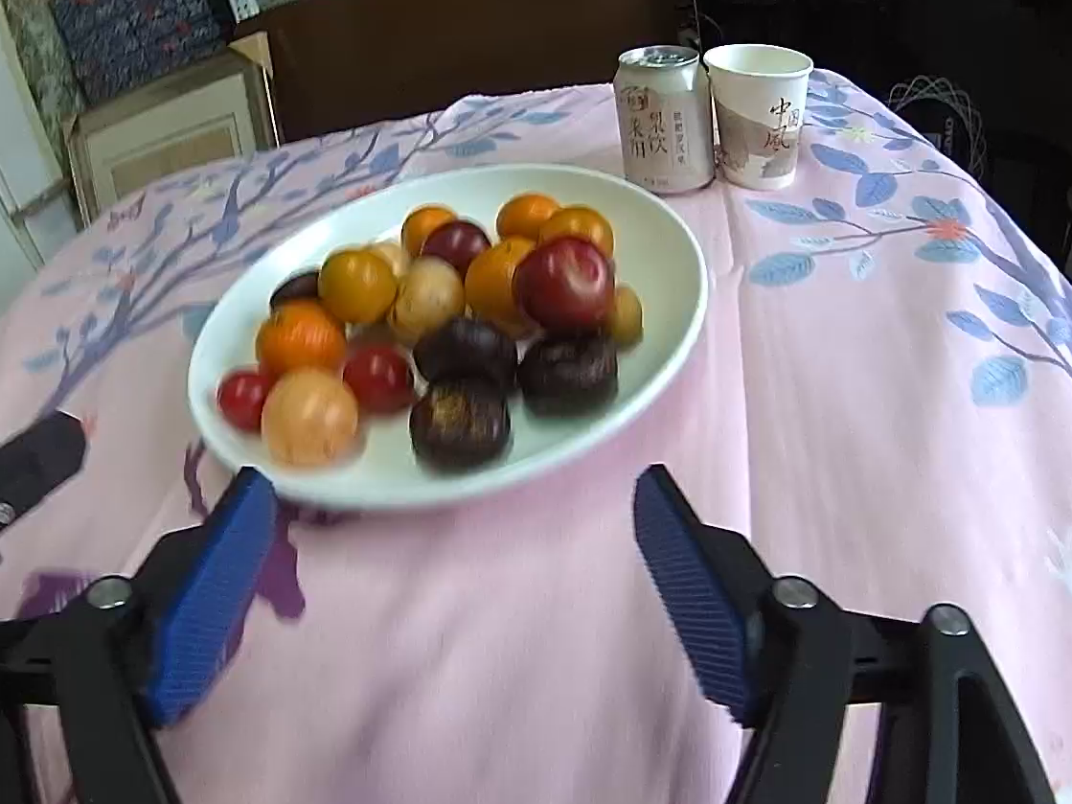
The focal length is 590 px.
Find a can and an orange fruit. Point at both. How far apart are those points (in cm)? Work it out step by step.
Can: at (662, 84), depth ≈ 32.5 cm
Orange fruit: at (300, 335), depth ≈ 26.6 cm
Offset across the image ≈ 24.9 cm
Depth offset = 32.5 − 26.6 = 5.9 cm
Total distance = √(offset across the image² + depth offset²) = √(24.9² + 5.9²) = 25.6 cm
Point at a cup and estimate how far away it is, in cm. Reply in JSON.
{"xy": [758, 80], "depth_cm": 29.5}
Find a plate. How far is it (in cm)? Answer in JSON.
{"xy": [656, 253], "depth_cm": 28.1}
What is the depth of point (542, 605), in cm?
18.0
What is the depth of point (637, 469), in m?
0.21
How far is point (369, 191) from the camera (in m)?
0.48
